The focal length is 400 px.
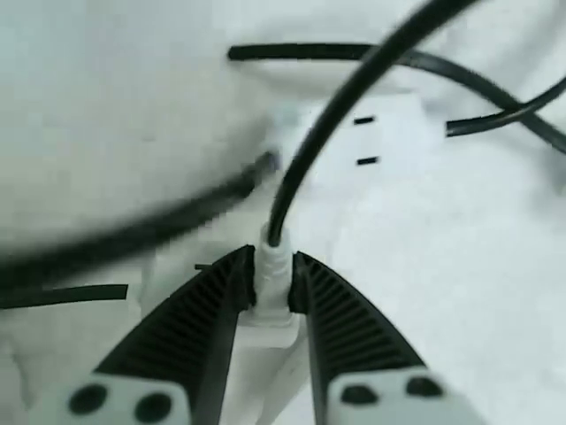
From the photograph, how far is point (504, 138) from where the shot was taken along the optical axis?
14.5 centimetres

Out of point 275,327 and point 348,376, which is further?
point 275,327

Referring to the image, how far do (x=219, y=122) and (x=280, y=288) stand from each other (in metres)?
0.063

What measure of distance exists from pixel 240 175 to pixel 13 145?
8.4cm

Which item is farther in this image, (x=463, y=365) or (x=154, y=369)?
(x=463, y=365)

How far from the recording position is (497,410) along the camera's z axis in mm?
159

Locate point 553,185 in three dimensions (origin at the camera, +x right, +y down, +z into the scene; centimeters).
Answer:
(10.0, -0.8, 14.7)

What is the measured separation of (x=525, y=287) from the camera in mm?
152

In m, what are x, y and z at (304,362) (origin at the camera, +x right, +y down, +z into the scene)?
(0.010, 0.060, 0.156)

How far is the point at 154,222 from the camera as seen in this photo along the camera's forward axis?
0.498 feet

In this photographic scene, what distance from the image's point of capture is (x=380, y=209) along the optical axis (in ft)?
0.488

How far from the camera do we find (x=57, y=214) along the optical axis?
152 millimetres

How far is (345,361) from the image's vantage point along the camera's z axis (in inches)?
3.37

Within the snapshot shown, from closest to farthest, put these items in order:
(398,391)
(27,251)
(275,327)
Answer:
(398,391), (275,327), (27,251)

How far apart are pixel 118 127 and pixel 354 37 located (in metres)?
0.090

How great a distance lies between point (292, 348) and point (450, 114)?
0.344ft

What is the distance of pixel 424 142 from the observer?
0.138 meters
